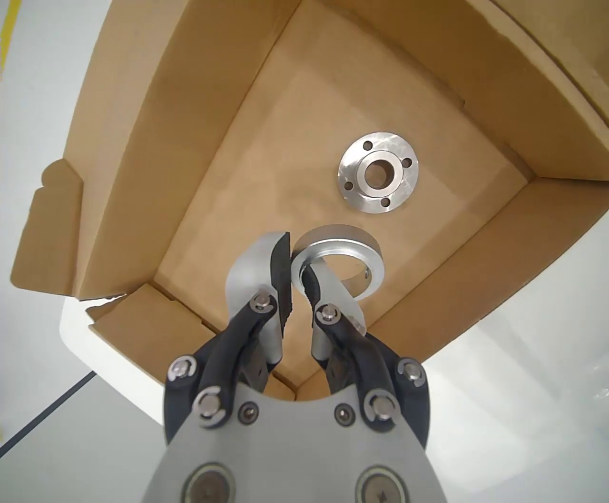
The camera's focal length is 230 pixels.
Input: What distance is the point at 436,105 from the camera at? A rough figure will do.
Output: The z-distance from the camera to the point at 436,105 is 15 centimeters.
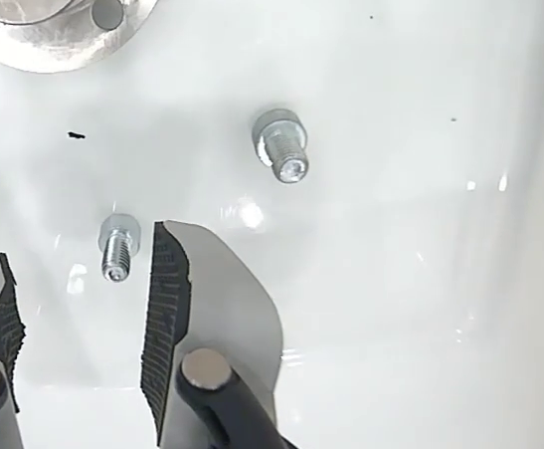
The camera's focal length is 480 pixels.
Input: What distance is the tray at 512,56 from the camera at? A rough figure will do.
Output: The z-distance from the camera to the tray at 512,56 is 13 centimeters.
